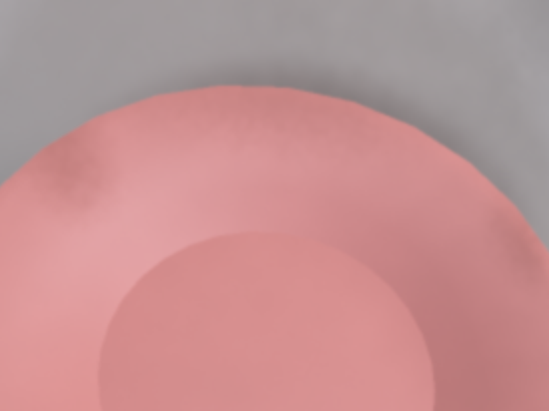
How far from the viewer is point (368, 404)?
0.173 metres

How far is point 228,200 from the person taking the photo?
16.4 centimetres

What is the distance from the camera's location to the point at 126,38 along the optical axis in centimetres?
16.9

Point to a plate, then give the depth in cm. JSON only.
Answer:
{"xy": [262, 384], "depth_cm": 17.6}

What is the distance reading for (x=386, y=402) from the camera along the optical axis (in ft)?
0.567

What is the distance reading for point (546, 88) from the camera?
15.9cm

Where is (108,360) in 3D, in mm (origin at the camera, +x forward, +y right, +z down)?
(179, -41, 38)

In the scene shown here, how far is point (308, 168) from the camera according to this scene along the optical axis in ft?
0.509

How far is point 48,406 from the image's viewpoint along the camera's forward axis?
177 mm

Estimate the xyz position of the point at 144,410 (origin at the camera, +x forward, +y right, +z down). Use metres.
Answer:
(0.181, -0.033, 0.052)

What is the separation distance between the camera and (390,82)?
16.3 centimetres
